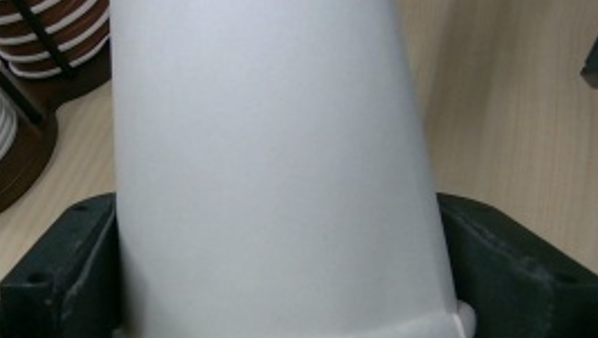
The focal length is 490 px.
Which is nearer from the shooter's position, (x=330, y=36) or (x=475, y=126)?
(x=330, y=36)

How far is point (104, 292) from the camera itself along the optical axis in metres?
0.070

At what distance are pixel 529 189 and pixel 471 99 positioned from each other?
0.055 metres

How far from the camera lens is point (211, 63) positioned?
70 mm

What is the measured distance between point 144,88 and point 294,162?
0.028m

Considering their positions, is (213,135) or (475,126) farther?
(475,126)

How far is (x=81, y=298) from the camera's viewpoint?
0.204 ft

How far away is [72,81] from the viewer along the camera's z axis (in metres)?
0.297

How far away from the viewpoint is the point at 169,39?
2.91 inches

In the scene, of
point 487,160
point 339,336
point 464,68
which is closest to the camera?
point 339,336

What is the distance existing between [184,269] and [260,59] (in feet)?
0.104

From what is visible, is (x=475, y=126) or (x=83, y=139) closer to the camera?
(x=475, y=126)

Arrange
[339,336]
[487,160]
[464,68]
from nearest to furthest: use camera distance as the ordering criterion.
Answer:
[339,336], [487,160], [464,68]

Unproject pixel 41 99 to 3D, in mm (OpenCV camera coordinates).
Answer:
(-164, -45, 293)

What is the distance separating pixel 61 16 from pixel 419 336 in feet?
0.929

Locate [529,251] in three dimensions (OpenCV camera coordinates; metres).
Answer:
(0.031, 0.011, 0.069)

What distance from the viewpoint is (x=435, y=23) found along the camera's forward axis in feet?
0.931

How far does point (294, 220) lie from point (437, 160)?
0.176m

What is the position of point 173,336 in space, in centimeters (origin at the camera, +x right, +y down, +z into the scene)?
(-1.8, 2.4, 6.6)

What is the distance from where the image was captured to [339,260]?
0.216 feet

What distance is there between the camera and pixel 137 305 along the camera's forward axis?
0.231ft

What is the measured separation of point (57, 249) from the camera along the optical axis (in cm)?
6.6
